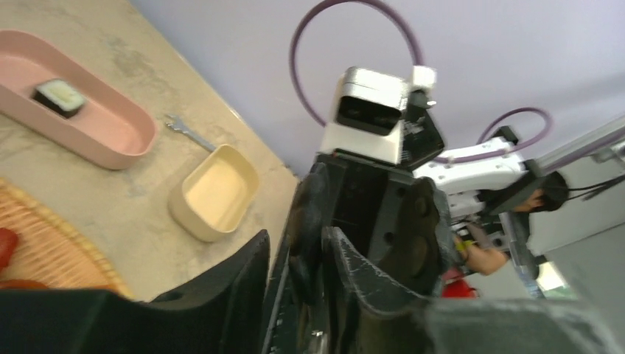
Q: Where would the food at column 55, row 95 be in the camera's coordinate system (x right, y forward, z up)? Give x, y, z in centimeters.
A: (-31.1, 37.2, 10.0)
